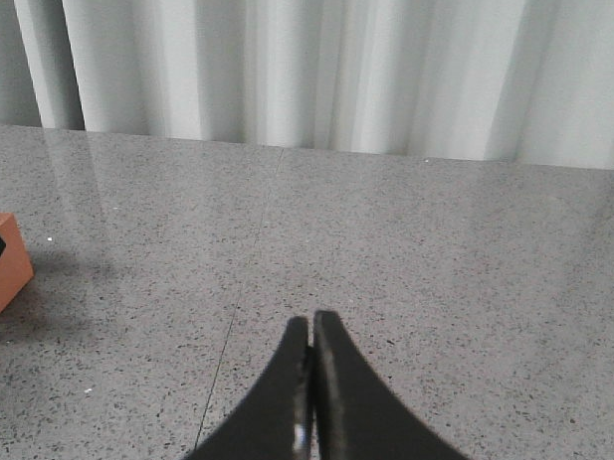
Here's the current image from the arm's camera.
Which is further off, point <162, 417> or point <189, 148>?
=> point <189, 148>
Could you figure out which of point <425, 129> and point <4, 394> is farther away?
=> point <425, 129>
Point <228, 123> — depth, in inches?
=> about 27.3 inches
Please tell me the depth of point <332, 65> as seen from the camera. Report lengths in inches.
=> about 25.6 inches
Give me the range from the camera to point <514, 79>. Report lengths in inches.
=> about 24.8 inches
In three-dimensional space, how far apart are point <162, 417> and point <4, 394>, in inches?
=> about 4.1 inches
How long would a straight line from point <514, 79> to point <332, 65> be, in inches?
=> about 9.3 inches
